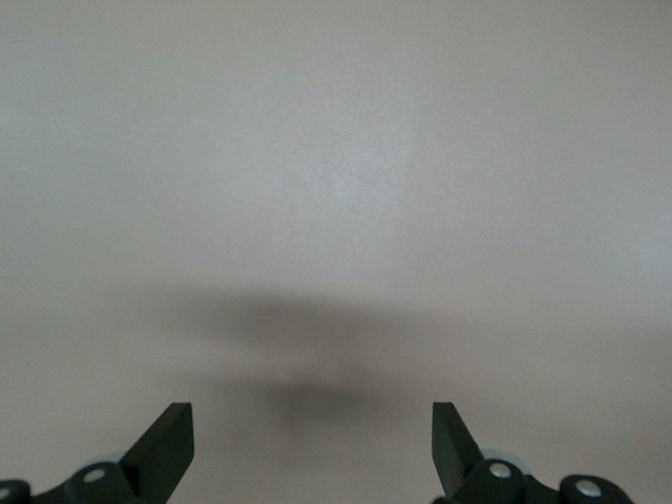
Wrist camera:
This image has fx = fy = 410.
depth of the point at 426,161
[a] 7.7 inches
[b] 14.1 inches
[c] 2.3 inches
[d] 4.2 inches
[b] 14.1 inches
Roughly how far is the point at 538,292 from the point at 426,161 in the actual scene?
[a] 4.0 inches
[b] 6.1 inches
[b] 6.1 inches
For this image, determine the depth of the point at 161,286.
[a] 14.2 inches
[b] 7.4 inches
[a] 14.2 inches
